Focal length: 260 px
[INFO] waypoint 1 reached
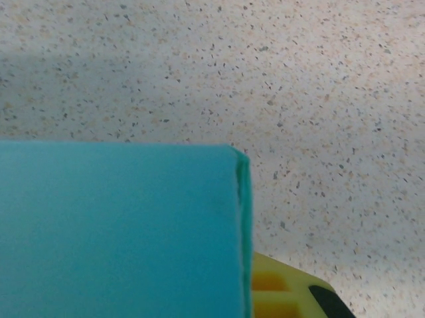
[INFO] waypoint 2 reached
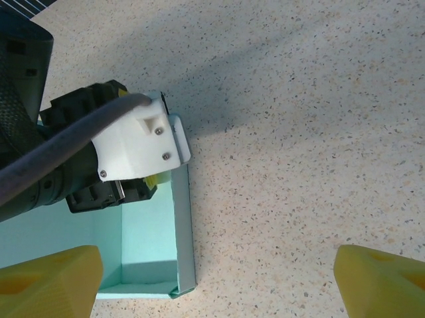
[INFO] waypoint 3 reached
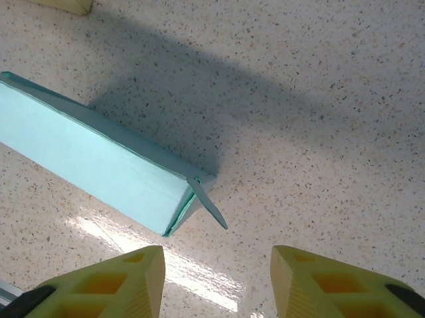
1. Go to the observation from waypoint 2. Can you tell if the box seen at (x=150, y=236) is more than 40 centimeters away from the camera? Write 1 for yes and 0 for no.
0
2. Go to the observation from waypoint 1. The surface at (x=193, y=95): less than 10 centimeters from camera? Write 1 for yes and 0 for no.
0
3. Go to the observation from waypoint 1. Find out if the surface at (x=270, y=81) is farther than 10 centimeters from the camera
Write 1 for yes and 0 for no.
1
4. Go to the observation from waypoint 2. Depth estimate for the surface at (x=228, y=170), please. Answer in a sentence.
The surface at (x=228, y=170) appears at a camera distance of 27.6 centimeters.
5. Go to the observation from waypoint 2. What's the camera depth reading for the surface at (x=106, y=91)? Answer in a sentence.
The camera sees the surface at (x=106, y=91) at a depth of 21.9 centimeters.
